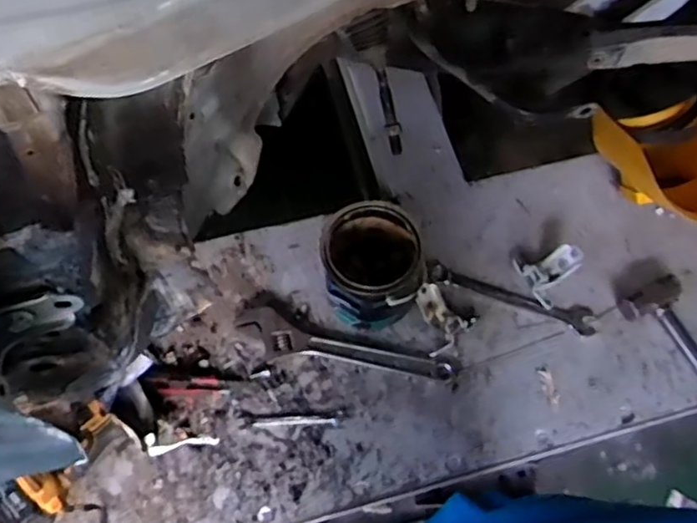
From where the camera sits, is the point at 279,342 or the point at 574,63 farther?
the point at 279,342

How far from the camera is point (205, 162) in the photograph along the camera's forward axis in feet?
2.403

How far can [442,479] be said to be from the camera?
3.361 ft

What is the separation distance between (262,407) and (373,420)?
0.180 meters

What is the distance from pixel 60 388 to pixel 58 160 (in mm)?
396

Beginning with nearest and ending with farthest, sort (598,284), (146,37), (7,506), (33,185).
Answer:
(146,37) < (33,185) < (7,506) < (598,284)

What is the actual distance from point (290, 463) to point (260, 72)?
591mm

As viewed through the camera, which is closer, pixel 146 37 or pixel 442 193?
pixel 146 37

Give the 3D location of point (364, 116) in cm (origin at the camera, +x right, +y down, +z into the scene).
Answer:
(3.3, -29.5, 130.9)

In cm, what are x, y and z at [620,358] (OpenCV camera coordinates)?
(46.2, 16.5, 107.2)

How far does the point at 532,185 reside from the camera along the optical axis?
1203 millimetres

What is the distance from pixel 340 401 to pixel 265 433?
128mm

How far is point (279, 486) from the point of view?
98.6cm

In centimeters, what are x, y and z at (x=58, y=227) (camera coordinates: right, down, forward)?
(-17.5, -2.0, 39.3)

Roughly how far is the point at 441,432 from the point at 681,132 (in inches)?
26.08

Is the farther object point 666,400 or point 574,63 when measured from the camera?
point 666,400

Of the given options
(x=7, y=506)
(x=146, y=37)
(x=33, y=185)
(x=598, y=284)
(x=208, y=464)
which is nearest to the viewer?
(x=146, y=37)

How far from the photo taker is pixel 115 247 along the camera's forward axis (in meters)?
0.519

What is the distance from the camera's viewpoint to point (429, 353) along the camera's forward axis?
1.071m

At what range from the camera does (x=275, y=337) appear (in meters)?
1.066

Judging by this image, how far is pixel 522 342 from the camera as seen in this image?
1062mm

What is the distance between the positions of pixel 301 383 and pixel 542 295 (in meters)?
0.440

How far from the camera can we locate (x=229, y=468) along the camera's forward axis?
3.272 ft
